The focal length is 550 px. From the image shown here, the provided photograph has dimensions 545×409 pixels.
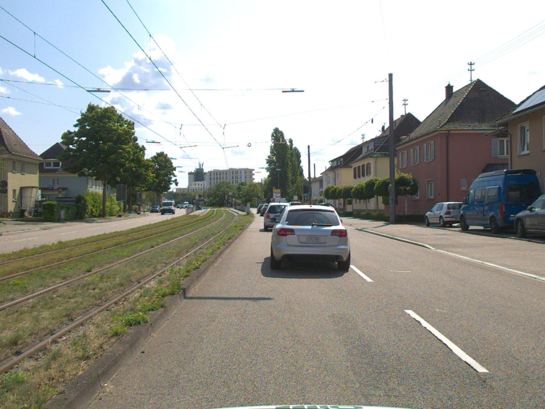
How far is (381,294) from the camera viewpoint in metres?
9.30

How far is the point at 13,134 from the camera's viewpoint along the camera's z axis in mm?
61073

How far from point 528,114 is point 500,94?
16570mm

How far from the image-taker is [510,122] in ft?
97.9

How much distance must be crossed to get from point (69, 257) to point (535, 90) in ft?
82.2

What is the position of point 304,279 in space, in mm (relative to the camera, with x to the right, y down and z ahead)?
(643, 1467, 11255)

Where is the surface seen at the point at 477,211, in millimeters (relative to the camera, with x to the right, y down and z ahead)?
(10212, 310, 27110)

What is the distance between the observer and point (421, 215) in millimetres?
41445

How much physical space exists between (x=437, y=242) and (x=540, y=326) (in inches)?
552

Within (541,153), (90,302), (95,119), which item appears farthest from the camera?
(95,119)

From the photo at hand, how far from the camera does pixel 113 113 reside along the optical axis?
61588mm

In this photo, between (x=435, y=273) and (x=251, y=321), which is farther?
(x=435, y=273)

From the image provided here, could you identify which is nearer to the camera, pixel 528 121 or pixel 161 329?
pixel 161 329

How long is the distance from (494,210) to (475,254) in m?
9.35

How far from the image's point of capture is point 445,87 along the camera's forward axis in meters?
50.6

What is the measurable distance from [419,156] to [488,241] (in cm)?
2707

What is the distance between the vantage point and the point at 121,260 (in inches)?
594

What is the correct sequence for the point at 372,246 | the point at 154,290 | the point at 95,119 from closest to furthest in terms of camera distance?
the point at 154,290, the point at 372,246, the point at 95,119

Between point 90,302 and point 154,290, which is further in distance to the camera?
point 154,290

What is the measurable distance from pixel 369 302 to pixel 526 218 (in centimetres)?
1587

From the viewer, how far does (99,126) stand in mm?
59867

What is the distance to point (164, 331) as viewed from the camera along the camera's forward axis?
261 inches

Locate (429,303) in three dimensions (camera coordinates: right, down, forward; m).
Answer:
(2.45, 1.47, 8.49)
